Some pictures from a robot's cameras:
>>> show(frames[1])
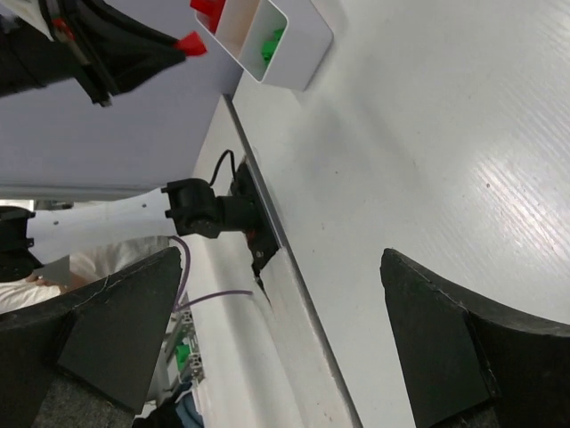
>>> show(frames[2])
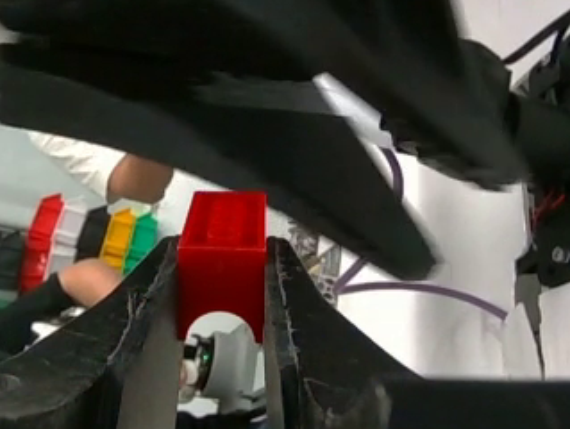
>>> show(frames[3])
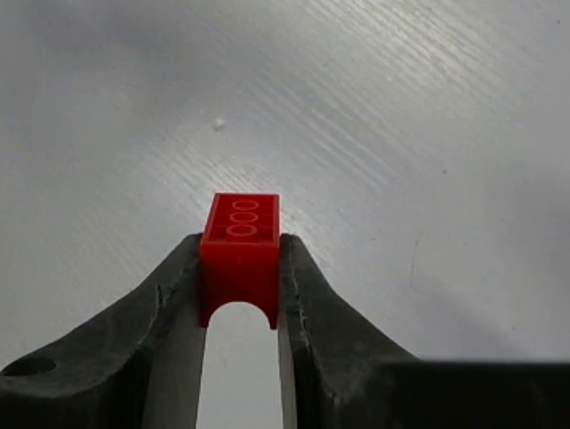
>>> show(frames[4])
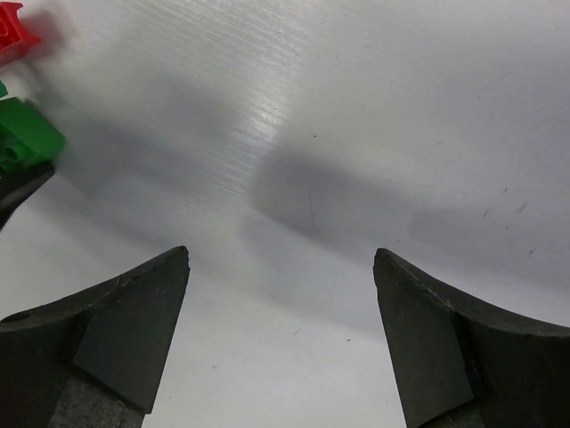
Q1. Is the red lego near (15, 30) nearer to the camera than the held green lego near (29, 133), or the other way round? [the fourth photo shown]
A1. The red lego

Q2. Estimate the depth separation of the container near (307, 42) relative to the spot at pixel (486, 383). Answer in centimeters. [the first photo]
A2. 37.6 cm

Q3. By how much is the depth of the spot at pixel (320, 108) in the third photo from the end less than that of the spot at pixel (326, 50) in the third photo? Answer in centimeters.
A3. 6.3 cm

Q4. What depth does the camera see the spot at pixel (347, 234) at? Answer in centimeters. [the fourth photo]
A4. 17.5 cm

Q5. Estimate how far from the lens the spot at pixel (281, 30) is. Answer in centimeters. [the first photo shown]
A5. 46.2 cm

